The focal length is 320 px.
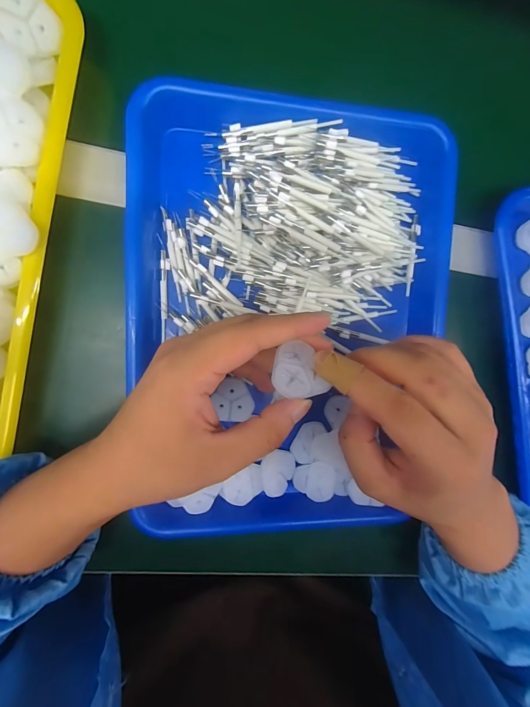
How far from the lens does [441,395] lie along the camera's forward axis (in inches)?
6.43

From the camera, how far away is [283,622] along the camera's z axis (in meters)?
0.283

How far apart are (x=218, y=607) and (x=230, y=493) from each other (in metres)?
0.111

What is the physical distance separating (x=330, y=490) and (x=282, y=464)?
5.2 cm

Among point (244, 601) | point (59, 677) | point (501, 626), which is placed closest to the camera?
point (59, 677)

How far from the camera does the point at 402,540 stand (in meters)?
0.310

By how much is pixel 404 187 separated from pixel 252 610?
387 millimetres

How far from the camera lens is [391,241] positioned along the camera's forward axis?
9.62 inches

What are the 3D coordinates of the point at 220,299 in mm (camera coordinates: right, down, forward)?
(-35, -43, 246)

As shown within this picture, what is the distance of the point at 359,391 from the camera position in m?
0.162

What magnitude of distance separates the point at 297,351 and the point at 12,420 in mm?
205

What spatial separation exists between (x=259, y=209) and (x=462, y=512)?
0.236 meters

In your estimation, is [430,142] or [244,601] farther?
[244,601]

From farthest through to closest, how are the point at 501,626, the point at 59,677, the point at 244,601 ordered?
1. the point at 244,601
2. the point at 501,626
3. the point at 59,677

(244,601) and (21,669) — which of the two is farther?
(244,601)

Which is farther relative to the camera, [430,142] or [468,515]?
[430,142]

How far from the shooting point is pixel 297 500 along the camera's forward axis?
275mm

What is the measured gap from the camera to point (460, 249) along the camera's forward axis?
0.972 feet

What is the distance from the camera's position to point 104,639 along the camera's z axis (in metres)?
0.216

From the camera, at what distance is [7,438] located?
8.76 inches

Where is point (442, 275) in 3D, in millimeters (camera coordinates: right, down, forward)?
(146, -64, 257)

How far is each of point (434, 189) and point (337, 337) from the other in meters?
0.146

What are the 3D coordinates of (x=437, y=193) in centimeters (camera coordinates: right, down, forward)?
(14.3, -13.2, 25.7)
